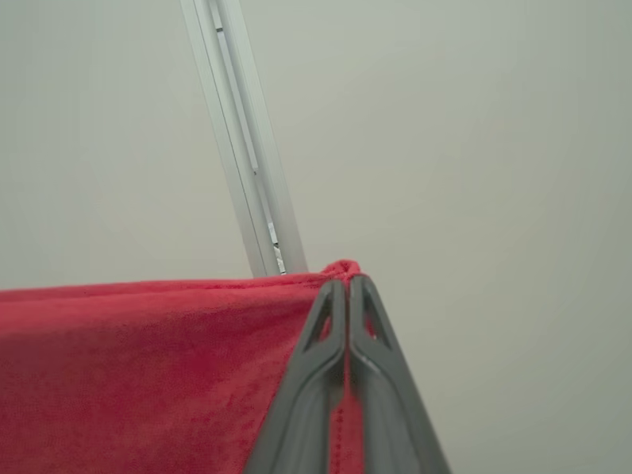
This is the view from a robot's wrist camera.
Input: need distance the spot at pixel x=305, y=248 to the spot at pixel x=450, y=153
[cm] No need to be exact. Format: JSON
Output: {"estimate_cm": 22}
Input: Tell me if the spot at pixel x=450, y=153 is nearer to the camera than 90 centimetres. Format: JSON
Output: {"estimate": true}
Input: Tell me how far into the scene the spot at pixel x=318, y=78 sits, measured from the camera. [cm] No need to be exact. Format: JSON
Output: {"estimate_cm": 48}
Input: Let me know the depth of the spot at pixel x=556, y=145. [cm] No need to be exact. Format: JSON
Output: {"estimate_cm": 45}
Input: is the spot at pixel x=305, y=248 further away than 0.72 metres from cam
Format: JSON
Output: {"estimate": false}
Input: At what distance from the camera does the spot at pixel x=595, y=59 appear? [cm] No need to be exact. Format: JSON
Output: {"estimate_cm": 43}
